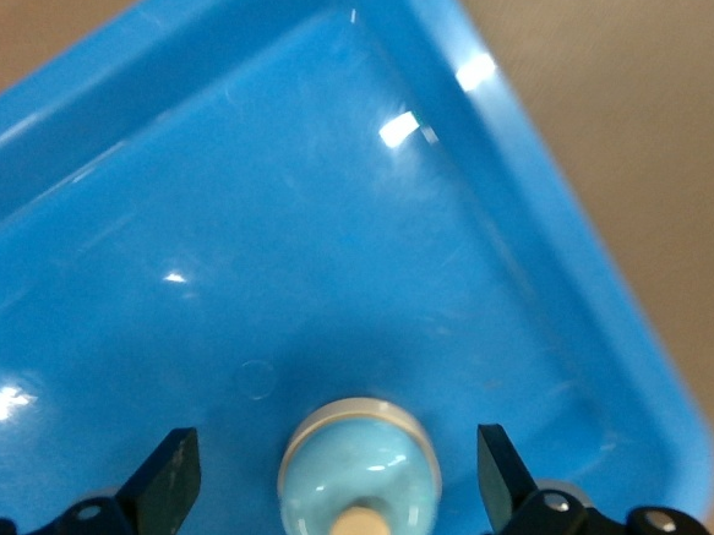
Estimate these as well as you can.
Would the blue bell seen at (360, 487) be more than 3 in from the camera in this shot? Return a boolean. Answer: True
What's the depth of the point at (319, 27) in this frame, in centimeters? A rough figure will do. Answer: Close to 19 cm.
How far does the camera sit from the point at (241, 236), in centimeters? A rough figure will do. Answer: 20 cm, roughly.
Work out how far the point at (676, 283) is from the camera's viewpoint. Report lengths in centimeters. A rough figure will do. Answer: I'd estimate 20 cm.
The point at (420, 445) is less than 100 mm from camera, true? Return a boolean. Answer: False
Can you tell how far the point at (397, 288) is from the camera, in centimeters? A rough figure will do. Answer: It's 20 cm away.
